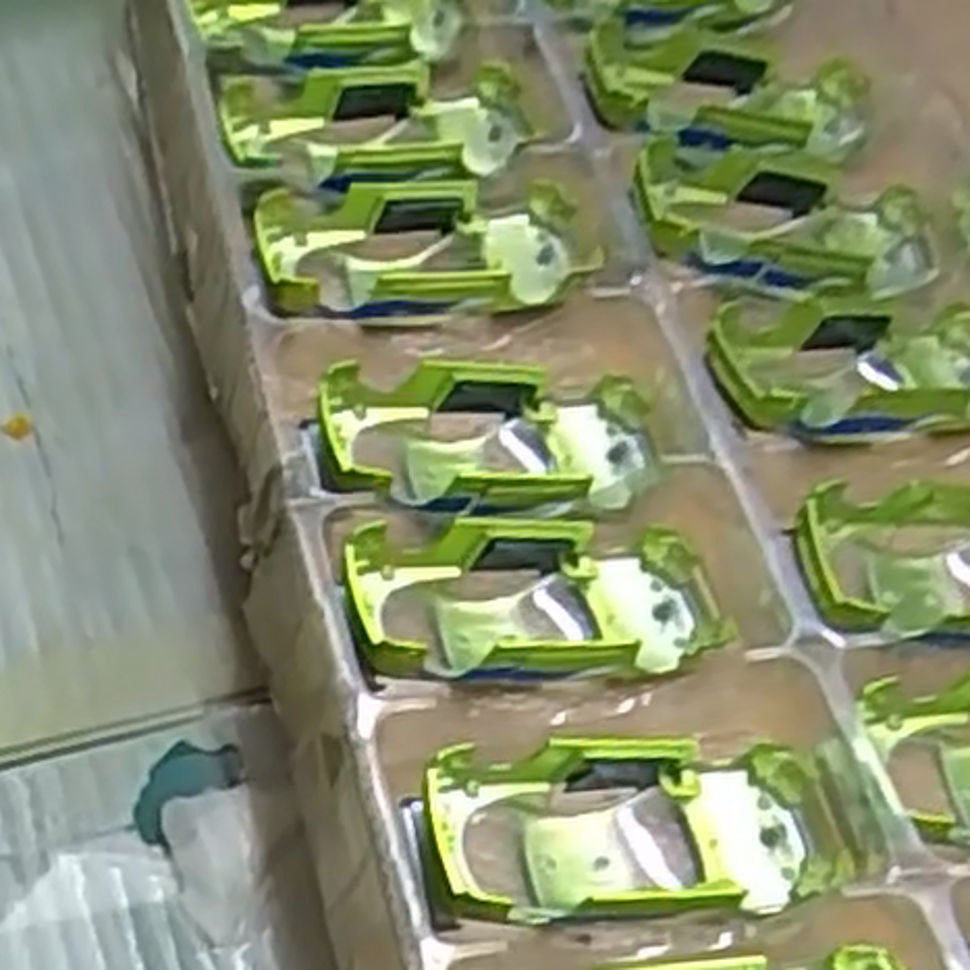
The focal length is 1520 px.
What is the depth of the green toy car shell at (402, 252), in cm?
59.7
